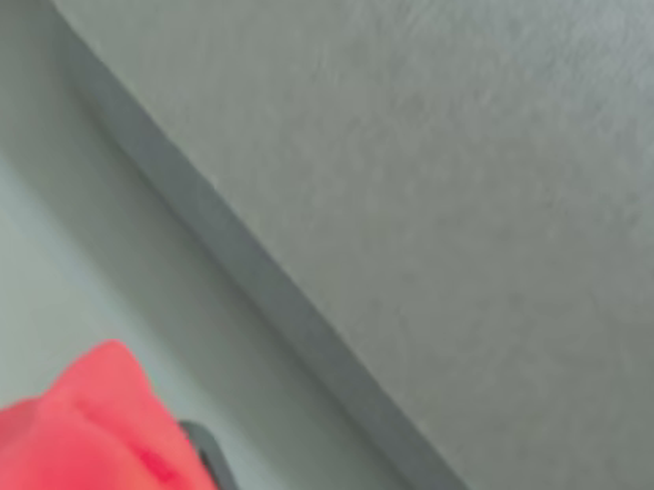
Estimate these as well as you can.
Depth check: is the point at (79, 478) in front of the point at (626, 122) from the camera's point of view? (yes/no)
Answer: Yes.
Tell me the distance between the camera and the point at (533, 429).
Answer: 36.8 centimetres.
From the camera's point of view, is the point at (328, 136) or the seat at (627, 180) farther away?
Answer: The point at (328, 136).
How far does the camera sit from the point at (219, 243)?
Answer: 45.0 centimetres.
How far away from the viewer does the point at (423, 304) sit?
Answer: 37.7 centimetres.
Is distance camera to the point at (215, 232) smaller than 26 centimetres? (yes/no)
Answer: No.
How far are the seat at (627, 180) and the point at (79, 478) from each other?
Answer: 28.1 centimetres.
